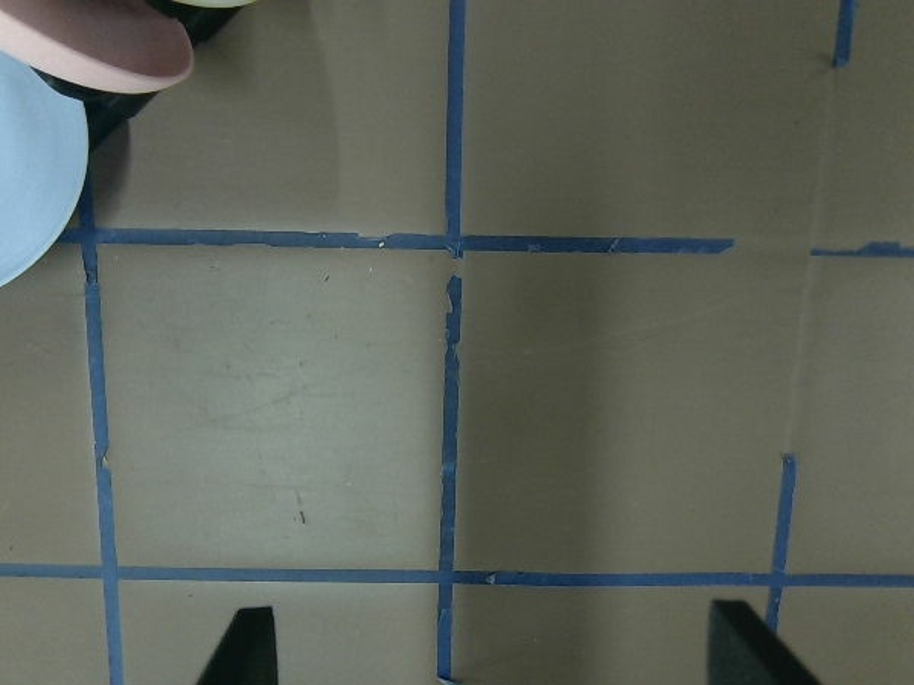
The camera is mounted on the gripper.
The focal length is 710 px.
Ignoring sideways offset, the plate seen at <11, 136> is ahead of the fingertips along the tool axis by 28.9 centimetres.
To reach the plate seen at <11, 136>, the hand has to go left.
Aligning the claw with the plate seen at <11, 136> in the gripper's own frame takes 27.1 centimetres to the left and 16.8 centimetres up.
